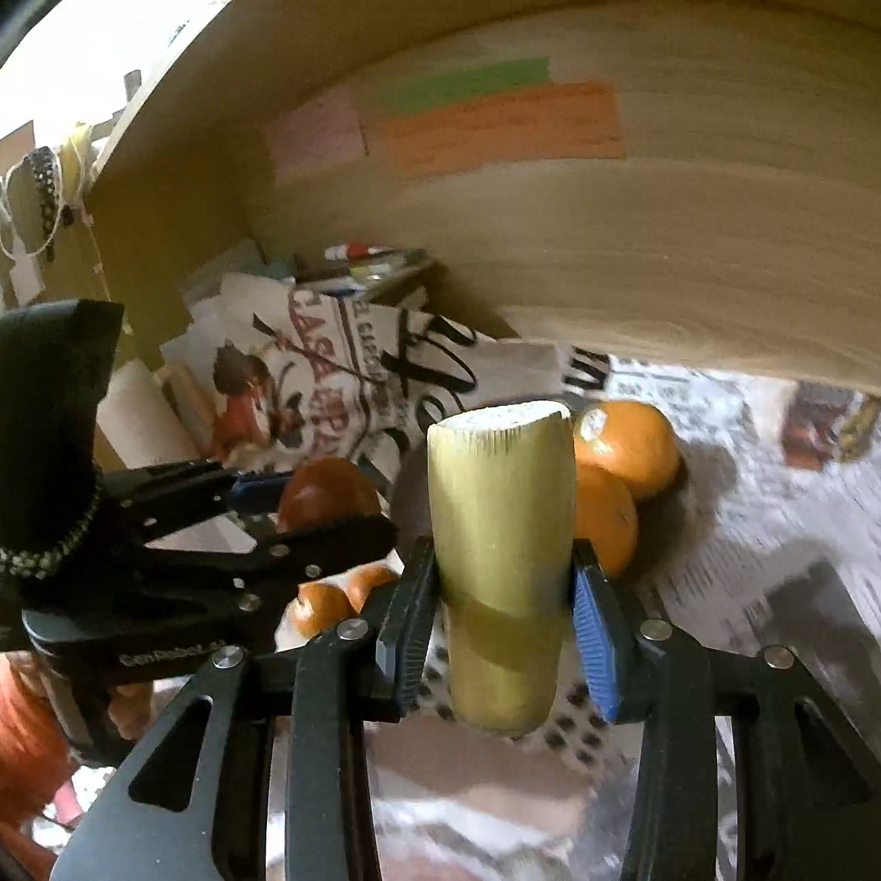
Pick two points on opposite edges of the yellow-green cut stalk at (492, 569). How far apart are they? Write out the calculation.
True size ≈ 3.4 cm
Edges: (439, 572), (570, 565)
Size in the image = √((570 − 439)² + (572 − 565)²) = 131 px
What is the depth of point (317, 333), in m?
0.315
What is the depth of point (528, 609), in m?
0.102
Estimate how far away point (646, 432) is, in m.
0.227
